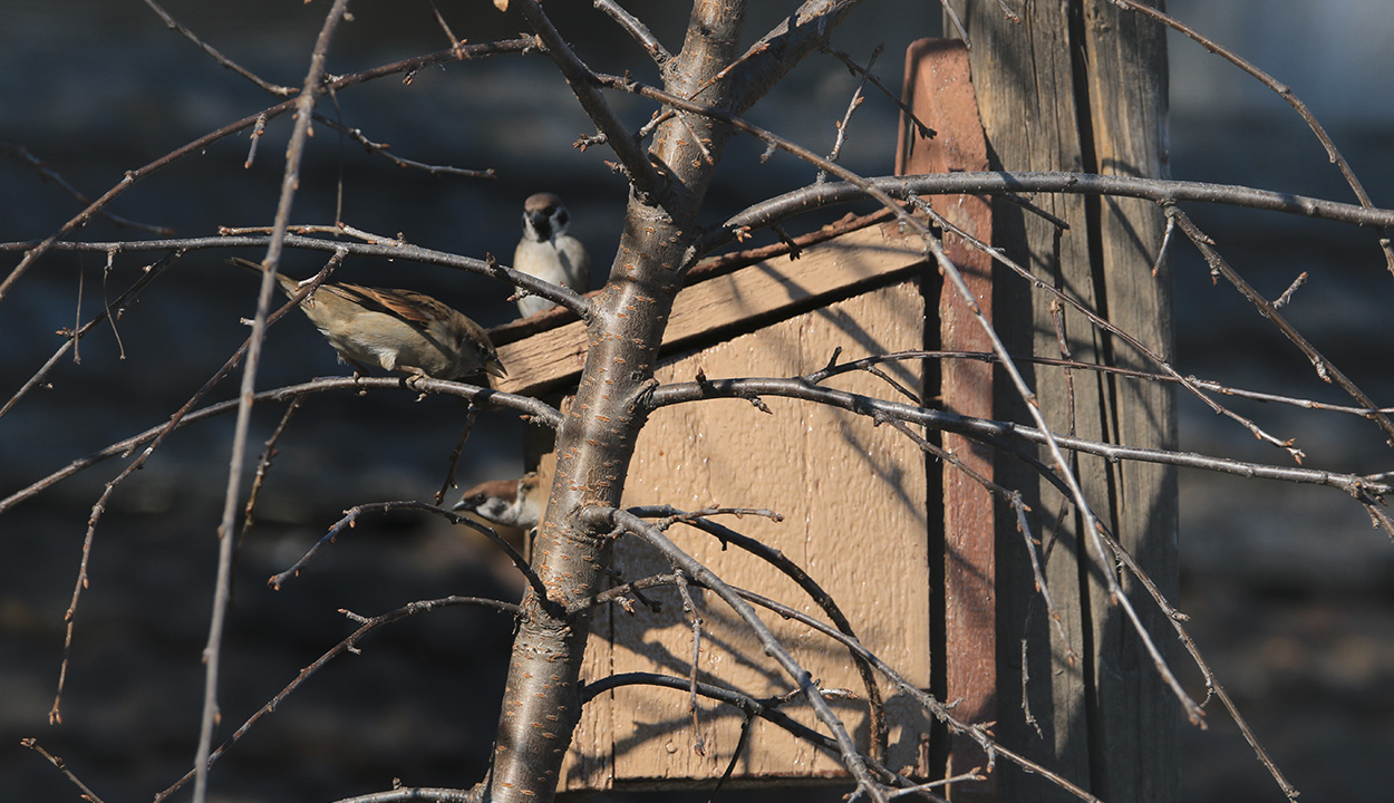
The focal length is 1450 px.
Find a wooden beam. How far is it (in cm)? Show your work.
Location: (728, 302)
Edge pixels: (494, 386), (920, 249)
Span in the image = √((920 − 494)² + (386 − 249)²) = 447 px
Real span ≈ 21.3 cm
Depth = focal length × real span ÷ span in the image = 1450 × 21.3 ÷ 447 = 69.1 cm
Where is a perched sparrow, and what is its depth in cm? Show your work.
Location: (396, 330)
Edge pixels: (229, 261), (502, 364)
Span in the image = √((502 − 229)² + (364 − 261)²) = 292 px
Real span ≈ 15.7 cm
Depth = focal length × real span ÷ span in the image = 1450 × 15.7 ÷ 292 = 78.0 cm
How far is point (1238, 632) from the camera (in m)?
1.06
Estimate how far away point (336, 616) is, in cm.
96.2
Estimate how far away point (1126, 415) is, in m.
0.72
